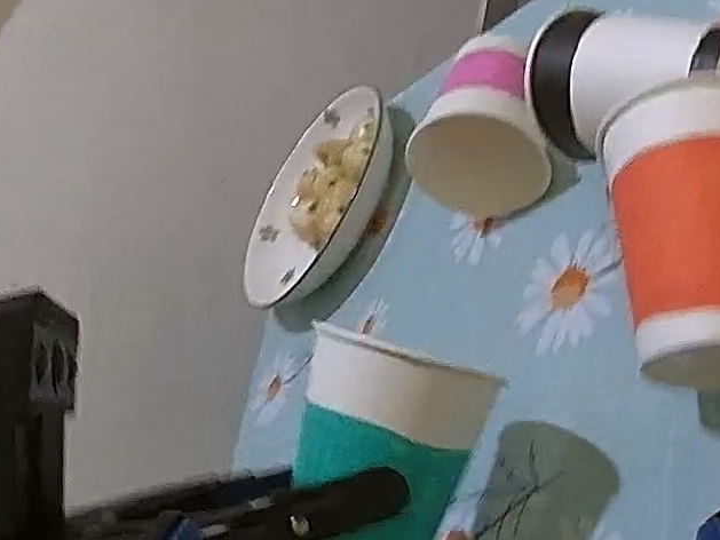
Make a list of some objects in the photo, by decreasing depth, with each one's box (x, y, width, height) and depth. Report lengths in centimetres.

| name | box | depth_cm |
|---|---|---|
| white bowl | [244, 87, 150, 222] | 60.5 |
| pink and white cup | [406, 35, 146, 184] | 35.2 |

